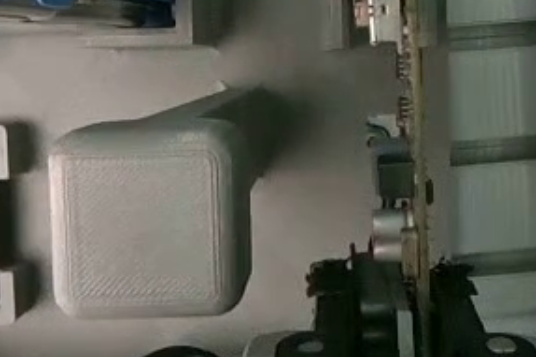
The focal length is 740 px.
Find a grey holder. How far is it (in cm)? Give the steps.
Pixel: (150, 191)
Edges: (52, 209), (248, 201)
Span in pixels = √((248 - 52)² + (209 - 201)²) = 196 px
Physical span ≈ 2.9 cm
Distance = focal length · physical span / span in pixels = 740 · 2.9 / 196 = 10.9 cm
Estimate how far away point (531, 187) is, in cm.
25.6
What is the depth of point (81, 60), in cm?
24.8
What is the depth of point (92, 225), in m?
0.109
